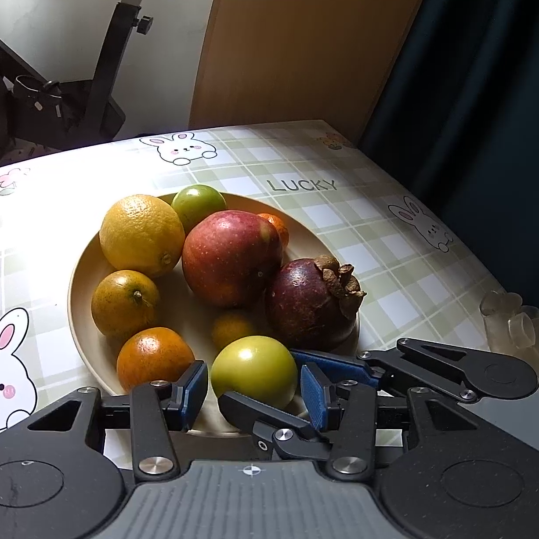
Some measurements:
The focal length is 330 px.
Q: When a scanner sweeps this picture from top to bottom, does it reach the green fruit at 255,366 later than the red apple at 231,257?
a: no b: yes
A: b
Q: Moving sideways, through which edge could the tan plate at 184,314 leave the frame only after the longer trip: left or right?
a: right b: left
A: a
Q: Would 'it's to the left of the orange at 155,354' be a correct hint for locating the green fruit at 255,366 in this photo?
a: no b: yes
A: a
Q: After turning the picture upside down, would the red apple at 231,257 end up nearer the top edge than the orange at 155,354?
a: no b: yes
A: a
Q: If the photo were rotated 180 degrees, which side of the orange at 155,354 would the green fruit at 255,366 be on, right or left?
a: left b: right
A: a
